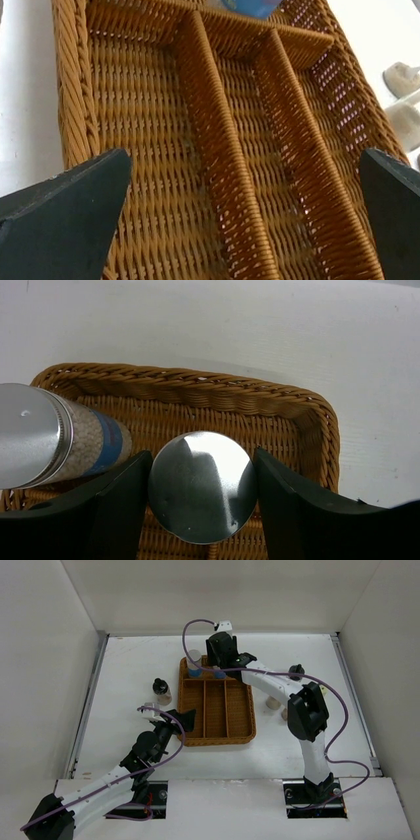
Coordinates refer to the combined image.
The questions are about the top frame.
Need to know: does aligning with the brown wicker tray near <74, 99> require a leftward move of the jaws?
yes
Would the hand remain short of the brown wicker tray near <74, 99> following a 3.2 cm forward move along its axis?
yes
